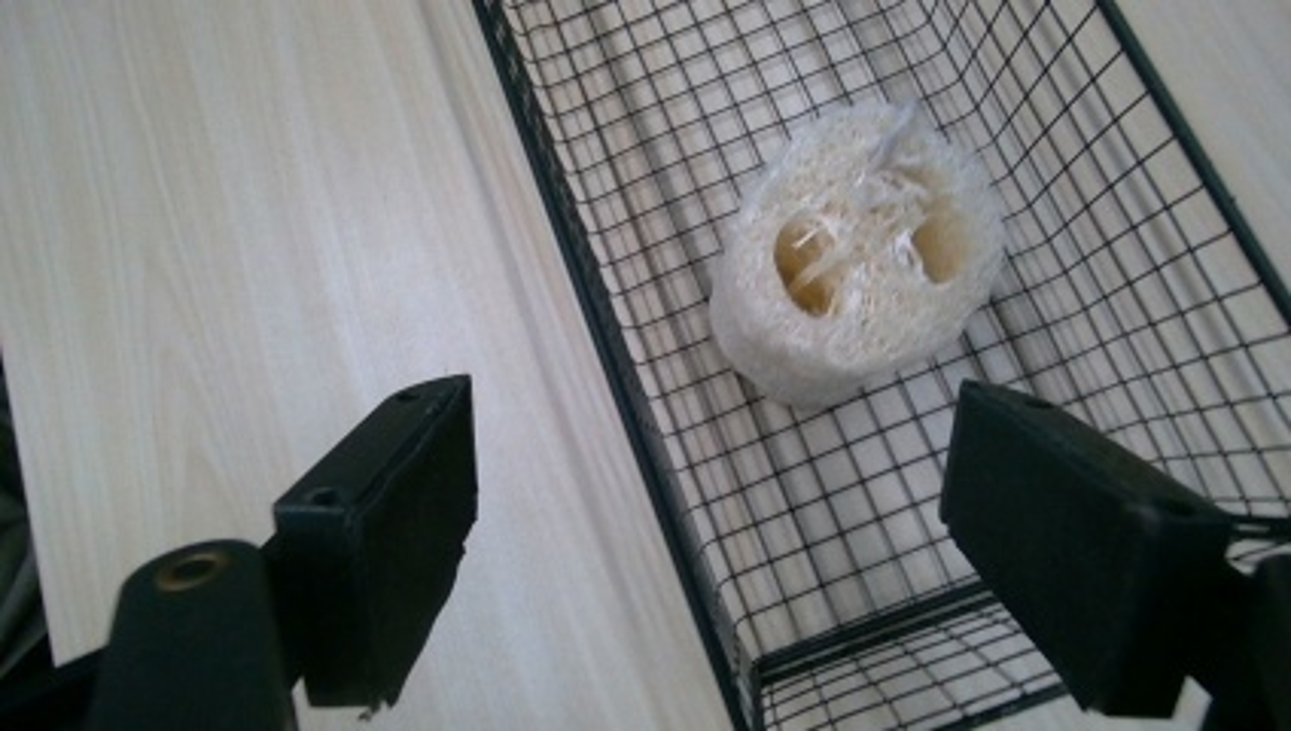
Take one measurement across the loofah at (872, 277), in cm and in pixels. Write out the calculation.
Actual size ≈ 6.0 cm
Endpoints: (754, 179), (948, 341)
Apparent size = √((948 − 754)² + (341 − 179)²) = 253 px
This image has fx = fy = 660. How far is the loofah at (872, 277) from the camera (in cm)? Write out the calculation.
Depth = focal length × actual size ÷ apparent size = 660 × 6.0 ÷ 253 = 15.7 cm
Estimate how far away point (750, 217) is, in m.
0.155
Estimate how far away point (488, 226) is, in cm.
25.2
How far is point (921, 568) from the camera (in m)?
0.214
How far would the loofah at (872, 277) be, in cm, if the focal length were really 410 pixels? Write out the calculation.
Depth = focal length × actual size ÷ apparent size = 410 × 6.0 ÷ 253 = 9.7 cm
